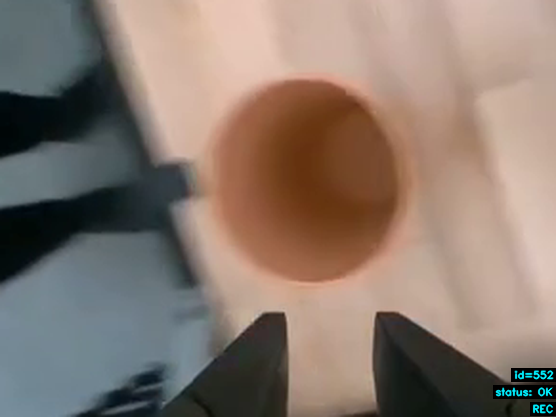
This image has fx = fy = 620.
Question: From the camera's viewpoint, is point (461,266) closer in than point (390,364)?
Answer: No

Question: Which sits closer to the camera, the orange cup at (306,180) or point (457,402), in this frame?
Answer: Point (457,402)

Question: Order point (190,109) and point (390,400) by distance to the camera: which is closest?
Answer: Point (390,400)

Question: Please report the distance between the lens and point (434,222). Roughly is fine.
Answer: 35 cm

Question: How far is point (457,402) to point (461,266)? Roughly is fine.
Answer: 28 cm

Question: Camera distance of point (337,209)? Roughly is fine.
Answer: 34 cm

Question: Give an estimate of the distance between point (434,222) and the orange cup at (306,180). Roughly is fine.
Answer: 8 cm

